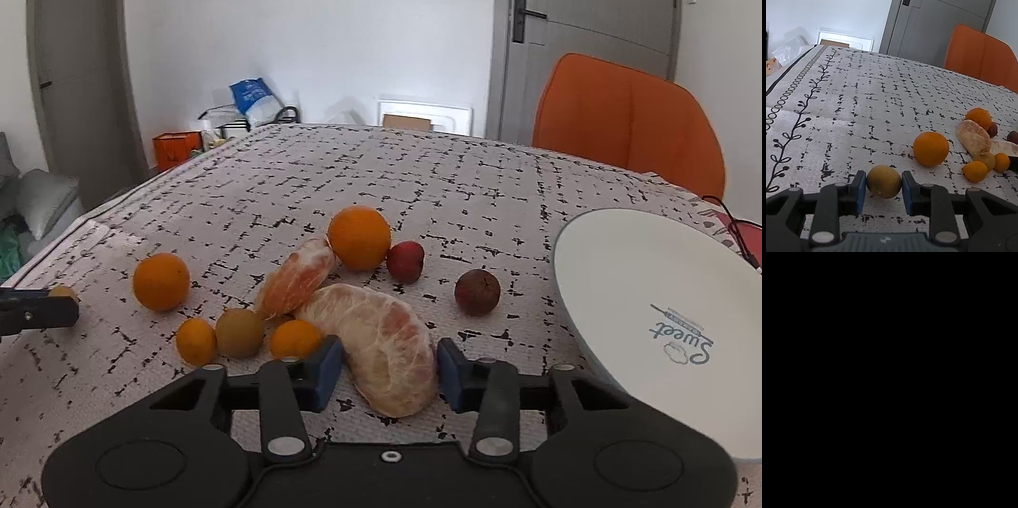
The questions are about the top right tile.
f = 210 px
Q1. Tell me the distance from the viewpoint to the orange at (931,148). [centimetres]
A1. ~20.9 centimetres.

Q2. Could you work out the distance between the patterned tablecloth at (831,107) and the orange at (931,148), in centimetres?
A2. ~13.8 centimetres.

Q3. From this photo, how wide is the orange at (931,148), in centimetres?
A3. ~3.8 centimetres.

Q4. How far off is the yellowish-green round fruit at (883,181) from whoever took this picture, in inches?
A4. ~5.6 inches.

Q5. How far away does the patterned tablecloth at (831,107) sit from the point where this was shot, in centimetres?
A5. ~26.6 centimetres.

